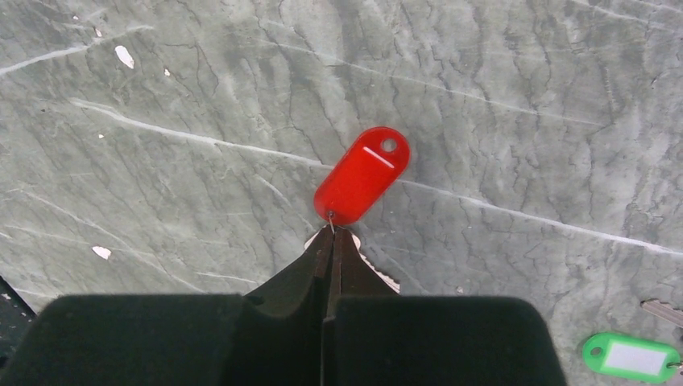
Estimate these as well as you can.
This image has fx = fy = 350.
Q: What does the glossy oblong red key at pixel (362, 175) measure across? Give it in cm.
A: 2.2 centimetres, roughly.
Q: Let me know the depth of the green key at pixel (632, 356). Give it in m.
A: 0.176 metres, roughly.
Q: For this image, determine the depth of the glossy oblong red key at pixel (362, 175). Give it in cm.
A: About 13.7 centimetres.
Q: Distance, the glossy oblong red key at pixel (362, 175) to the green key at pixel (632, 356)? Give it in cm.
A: About 17.1 centimetres, straight-line.
